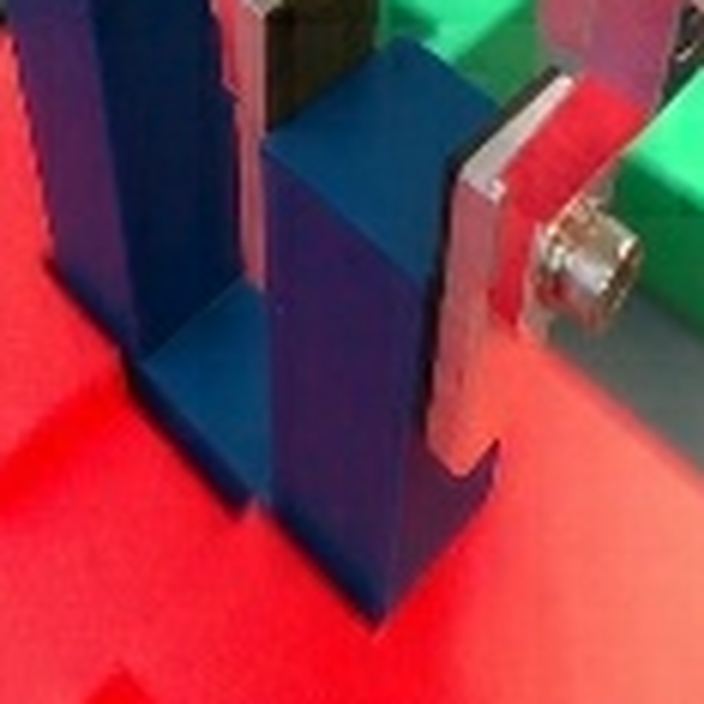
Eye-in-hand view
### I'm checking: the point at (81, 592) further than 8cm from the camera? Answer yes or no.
yes

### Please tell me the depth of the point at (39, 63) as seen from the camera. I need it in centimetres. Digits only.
18.2

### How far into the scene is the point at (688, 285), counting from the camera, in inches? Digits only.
11.1

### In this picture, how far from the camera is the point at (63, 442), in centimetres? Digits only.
19.3

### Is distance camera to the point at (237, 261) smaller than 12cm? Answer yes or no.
no

